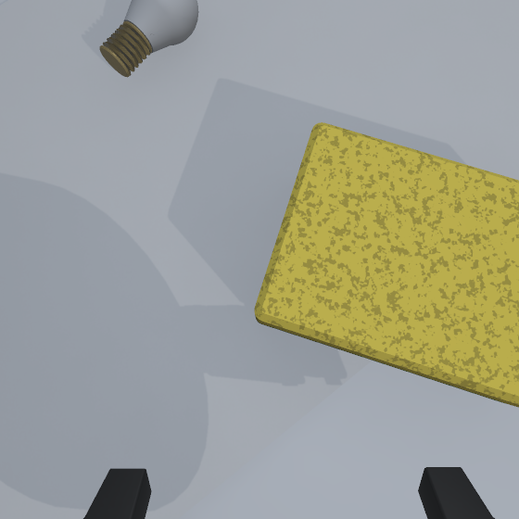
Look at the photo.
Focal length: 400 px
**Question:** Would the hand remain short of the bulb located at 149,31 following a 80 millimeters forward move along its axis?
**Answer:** Yes

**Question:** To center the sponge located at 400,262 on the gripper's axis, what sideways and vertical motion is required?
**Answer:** To face the sponge located at 400,262 head-on, the hand should translate 32 millimeters to the right and 50 millimeters up.

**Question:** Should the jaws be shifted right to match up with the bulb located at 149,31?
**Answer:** No

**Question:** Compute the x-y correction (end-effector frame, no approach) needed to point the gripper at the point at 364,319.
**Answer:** The gripper is lined up with the point at 364,319 once it moves 21 millimeters to the right and 38 millimeters up.

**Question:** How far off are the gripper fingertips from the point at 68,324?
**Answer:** The point at 68,324 lies roughly 92 millimeters from the fingertips.

